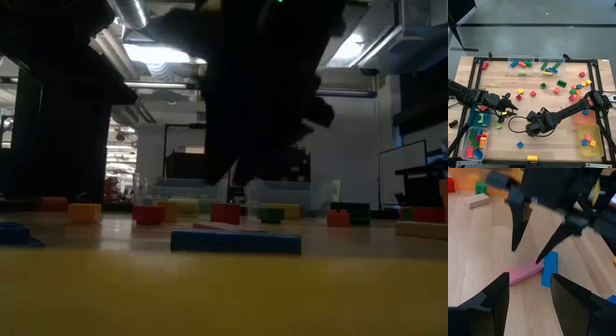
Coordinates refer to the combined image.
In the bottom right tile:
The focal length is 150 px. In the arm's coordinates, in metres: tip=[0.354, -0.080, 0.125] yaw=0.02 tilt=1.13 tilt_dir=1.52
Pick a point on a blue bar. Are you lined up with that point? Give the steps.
Blue bar: pixel (549, 268)
Where the gripper would land, going straight down: (505, 335)
Gap right in the picture ≈ 0.073 m
Gap up in the picture ≈ 0.109 m
Picture right, in the arm's axes = (cos(yaw), sin(yaw)) = (cos(0.02), sin(0.02)) = (1.000, 0.020)
Picture up, in the arm's axes = (-sin(yaw), cos(yaw)) = (-0.020, 1.000)
Move = gap right × picture right + gap up × picture up = 0.073 × (1.000, 0.020) + 0.109 × (-0.020, 1.000) = (0.071, 0.110) m
Goal = tip + move = (0.354, -0.080) + (0.071, 0.110) = (0.425, 0.030) m
Distance to move = √(0.071² + 0.110²) = 0.131 m
Lined up (within 0.02 m)? 0.131 ≥ 0.02, so no
